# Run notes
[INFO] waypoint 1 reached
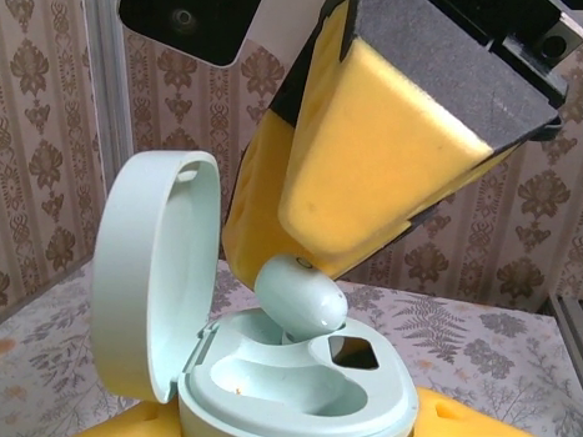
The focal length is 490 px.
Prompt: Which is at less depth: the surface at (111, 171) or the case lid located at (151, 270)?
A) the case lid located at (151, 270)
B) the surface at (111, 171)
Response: A

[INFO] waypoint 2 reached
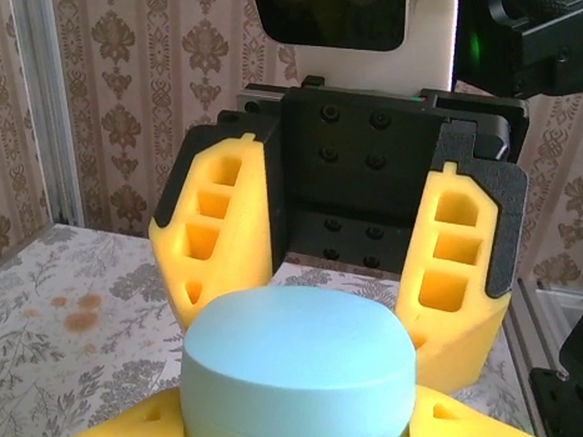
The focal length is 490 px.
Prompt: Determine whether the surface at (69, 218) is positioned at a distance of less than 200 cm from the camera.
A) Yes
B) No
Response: A

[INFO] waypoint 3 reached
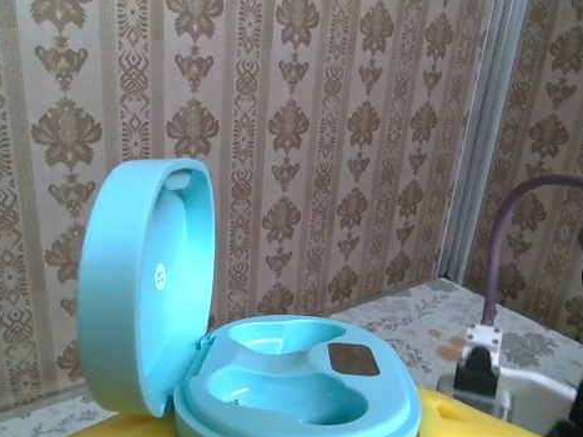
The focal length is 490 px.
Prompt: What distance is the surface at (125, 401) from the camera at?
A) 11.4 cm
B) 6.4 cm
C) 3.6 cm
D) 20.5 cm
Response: B

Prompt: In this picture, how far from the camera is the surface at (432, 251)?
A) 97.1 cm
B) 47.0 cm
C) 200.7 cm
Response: A

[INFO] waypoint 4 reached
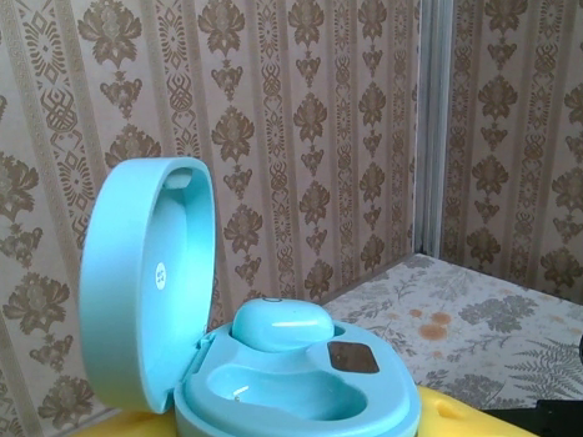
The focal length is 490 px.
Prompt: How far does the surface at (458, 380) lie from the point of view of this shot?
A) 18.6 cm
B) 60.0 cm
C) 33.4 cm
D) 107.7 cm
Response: B

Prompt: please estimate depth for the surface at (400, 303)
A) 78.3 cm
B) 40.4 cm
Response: A

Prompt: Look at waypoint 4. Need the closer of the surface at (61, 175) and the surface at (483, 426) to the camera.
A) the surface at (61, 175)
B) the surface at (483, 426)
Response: B

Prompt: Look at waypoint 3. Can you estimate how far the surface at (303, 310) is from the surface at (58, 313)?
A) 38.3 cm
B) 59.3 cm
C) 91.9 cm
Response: A

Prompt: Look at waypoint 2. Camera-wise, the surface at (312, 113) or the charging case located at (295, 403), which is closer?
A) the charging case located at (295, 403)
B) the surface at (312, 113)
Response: A

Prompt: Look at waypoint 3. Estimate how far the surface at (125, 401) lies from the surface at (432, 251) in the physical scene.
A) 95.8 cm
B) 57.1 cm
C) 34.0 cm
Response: A

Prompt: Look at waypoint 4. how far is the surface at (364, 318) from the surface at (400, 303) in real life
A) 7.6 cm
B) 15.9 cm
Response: A

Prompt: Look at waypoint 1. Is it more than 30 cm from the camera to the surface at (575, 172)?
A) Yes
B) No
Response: A

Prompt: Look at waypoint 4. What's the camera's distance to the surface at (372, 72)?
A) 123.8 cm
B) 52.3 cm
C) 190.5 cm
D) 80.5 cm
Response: D

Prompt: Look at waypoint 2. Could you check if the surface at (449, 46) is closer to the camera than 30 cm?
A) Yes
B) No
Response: A

